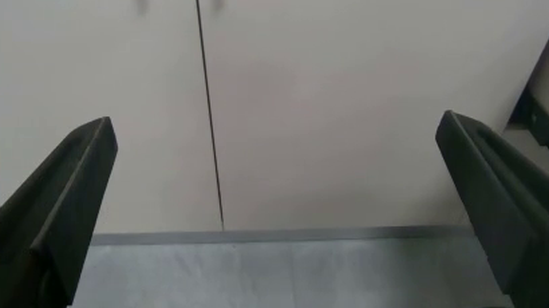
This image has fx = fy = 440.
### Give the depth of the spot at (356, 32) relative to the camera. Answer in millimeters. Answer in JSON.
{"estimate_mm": 541}

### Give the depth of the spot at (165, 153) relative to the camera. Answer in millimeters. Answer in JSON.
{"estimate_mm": 674}

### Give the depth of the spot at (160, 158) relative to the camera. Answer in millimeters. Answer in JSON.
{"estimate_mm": 681}

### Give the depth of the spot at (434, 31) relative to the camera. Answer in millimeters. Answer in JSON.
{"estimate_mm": 548}

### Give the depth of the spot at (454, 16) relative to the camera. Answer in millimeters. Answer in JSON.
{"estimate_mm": 534}

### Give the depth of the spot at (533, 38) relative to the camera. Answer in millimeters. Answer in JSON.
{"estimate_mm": 566}

